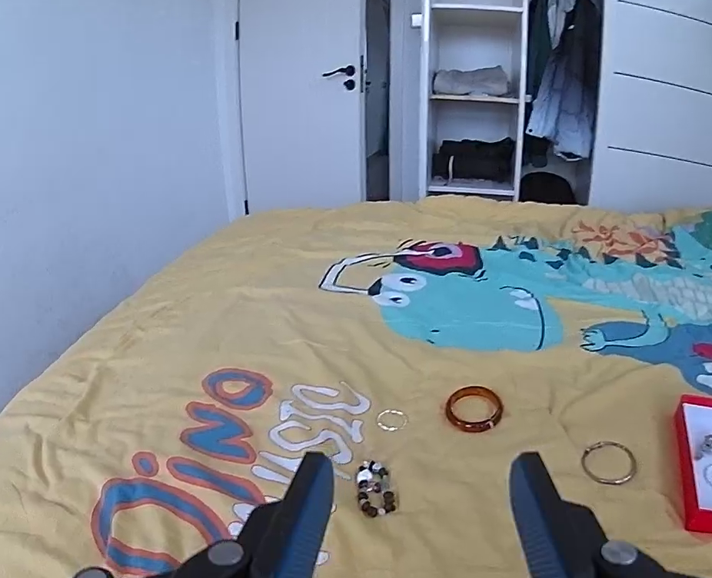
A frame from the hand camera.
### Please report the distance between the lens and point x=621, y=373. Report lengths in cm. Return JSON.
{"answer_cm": 61}

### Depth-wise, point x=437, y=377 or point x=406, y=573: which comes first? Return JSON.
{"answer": "point x=406, y=573"}

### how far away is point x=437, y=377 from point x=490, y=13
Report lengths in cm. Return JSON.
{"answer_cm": 158}

